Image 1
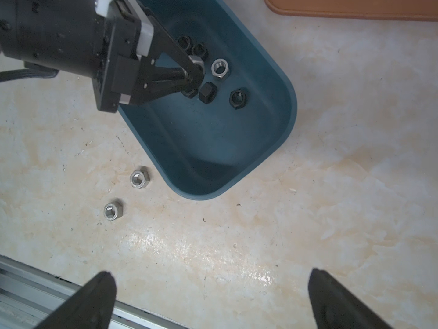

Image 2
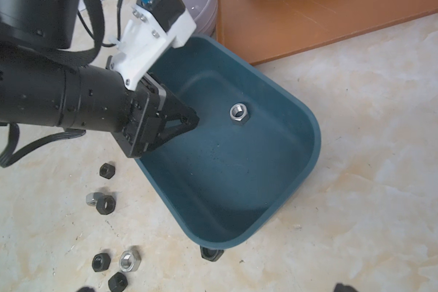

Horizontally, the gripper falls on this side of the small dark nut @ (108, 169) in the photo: right
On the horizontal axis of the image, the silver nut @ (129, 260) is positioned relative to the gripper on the left.
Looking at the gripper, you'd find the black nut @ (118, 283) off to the left in this shot.
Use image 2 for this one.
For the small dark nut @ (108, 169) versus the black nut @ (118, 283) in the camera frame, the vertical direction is up.
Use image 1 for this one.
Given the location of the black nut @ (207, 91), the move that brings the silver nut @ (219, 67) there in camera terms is 0.6 inches left, 1.3 inches down and 0.4 inches back.
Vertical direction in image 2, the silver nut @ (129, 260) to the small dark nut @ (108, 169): up.
